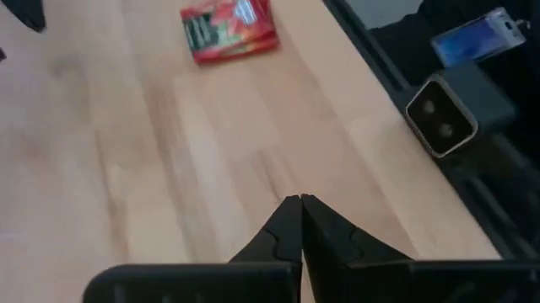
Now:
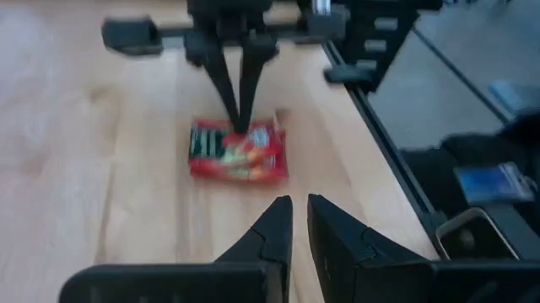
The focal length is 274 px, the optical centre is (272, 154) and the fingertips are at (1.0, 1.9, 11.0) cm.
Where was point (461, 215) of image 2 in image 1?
[424, 85]
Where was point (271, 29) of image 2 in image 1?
out of view
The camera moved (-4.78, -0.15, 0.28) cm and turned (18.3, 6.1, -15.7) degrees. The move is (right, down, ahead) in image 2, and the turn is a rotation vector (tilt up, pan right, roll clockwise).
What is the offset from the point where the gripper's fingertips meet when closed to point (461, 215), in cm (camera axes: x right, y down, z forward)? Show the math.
Match in image 1: (424, 85)
Lens distortion: small
Without the rotation = (424, 85) rotated by (-18.3, -6.1, 15.7) degrees = (388, 211)
Disparity in x = 388 - 461 = -73 px
Pixels from centre = 388 - 272 = 116 px
Depth = (focal length * move right - pixels from centre * move ahead) / disparity = (274 * (-4.78) - 116 * 0.28) / (-73) = (-1309.72 - 32.48) / (-73) = -1342.2 / (-73) = 18.4 cm
Right of the camera = (x - centre x) * depth / focal length = (461 - 272) * 18.4 / 274 = 12.7 cm
Down from the camera = (y - centre y) * depth / focal length = (215 - 154) * 18.4 / 274 = 4.1 cm
Offset = (right, down, depth) - fingertips = (12.7, 4.1, 18.4) - (1.0, 1.9, 11.0) = (11.7, 2.2, 7.4) cm
Between the fingers? no
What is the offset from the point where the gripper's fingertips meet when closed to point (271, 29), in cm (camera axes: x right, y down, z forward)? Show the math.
Match in image 1: out of view, so can't triangulate
Depth ≈ 22.4 cm
Right of the camera = (x - centre x) * depth / focal length = (271 - 272) * 22.4 / 274 = -0.1 cm
Down from the camera = (y - centre y) * depth / focal length = (29 - 154) * 22.4 / 274 = -10.2 cm
Offset = (right, down, depth) - fingertips = (-0.1, -10.2, 22.4) - (1.0, 1.9, 11.0) = (-1.1, -12.1, 11.4) cm
Between the fingers? no
